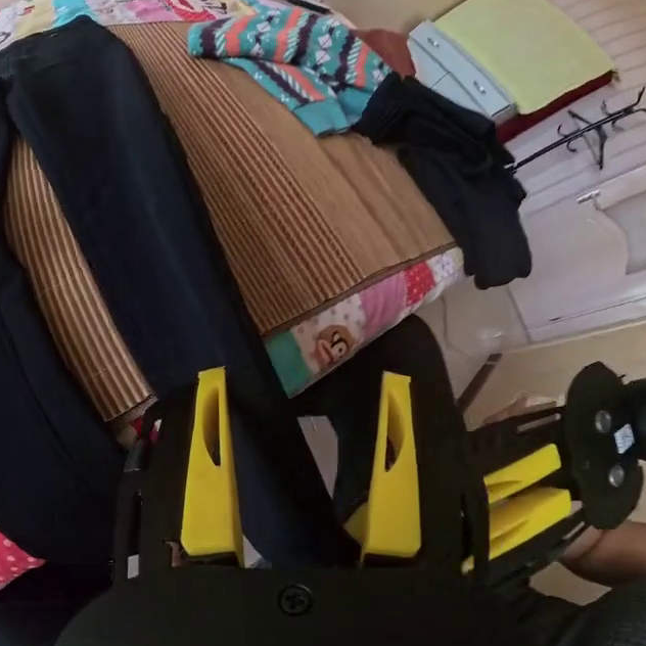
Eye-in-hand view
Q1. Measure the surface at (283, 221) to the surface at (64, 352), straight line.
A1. 13.7 in

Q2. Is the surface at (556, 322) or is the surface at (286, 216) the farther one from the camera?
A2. the surface at (556, 322)

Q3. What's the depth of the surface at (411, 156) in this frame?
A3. 29.2 in

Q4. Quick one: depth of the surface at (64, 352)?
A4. 8.8 in

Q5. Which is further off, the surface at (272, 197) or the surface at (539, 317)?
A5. the surface at (539, 317)

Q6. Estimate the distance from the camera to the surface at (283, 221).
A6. 17.3 in

